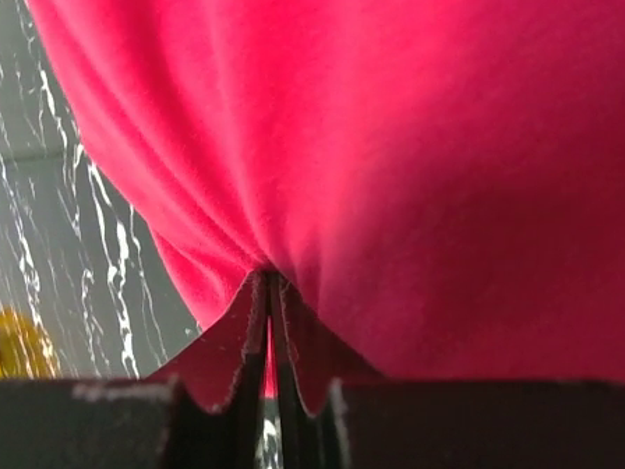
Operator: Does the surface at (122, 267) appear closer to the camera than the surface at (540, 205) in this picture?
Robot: No
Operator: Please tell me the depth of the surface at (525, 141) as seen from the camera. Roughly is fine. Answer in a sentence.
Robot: It's 0.11 meters away.
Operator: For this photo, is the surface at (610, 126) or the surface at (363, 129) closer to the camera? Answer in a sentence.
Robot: I'd say the surface at (610, 126).
